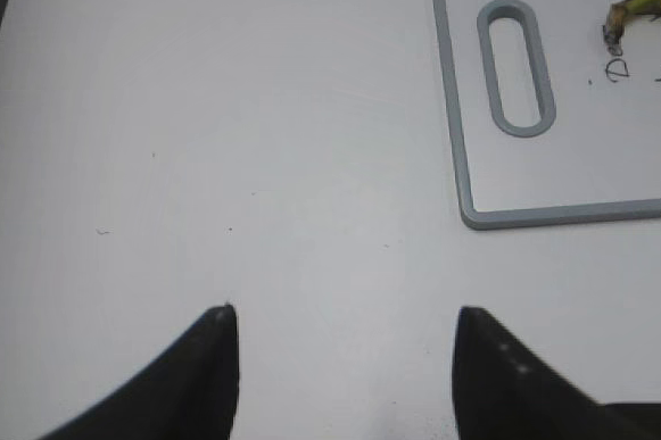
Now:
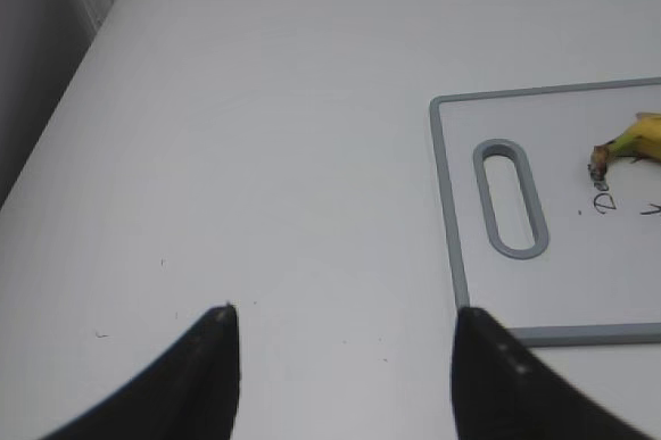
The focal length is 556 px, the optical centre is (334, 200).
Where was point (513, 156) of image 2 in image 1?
[522, 19]
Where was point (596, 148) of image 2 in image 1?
[613, 6]
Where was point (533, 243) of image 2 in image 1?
[538, 120]
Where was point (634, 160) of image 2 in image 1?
[653, 18]
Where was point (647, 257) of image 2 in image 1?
[657, 129]
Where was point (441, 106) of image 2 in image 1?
out of view
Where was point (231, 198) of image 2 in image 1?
[217, 79]
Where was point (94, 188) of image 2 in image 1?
[71, 72]
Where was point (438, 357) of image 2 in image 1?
[437, 241]
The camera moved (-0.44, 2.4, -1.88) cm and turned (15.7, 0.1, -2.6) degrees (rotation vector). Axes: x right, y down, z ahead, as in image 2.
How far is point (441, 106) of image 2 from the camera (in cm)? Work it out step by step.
In image 1: out of view, so can't triangulate
Depth: about 48.4 cm
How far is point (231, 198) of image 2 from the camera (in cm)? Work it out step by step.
In image 1: (217, 79)
Lens distortion: small
Corrected for the turn = (217, 79) rotated by (-15.7, -0.1, 2.6) degrees = (221, 228)
Disparity in y = 228 - 198 = 30 px
Pixels from centre = 228 - 200 = 28 px
Depth = (focal length * move down - pixels from centre * move ahead) / disparity = (556 * 2.4 - 28 * (-1.88)) / 30 = (1334.4 - (-52.64)) / 30 = 1387.04 / 30 = 46.2 cm
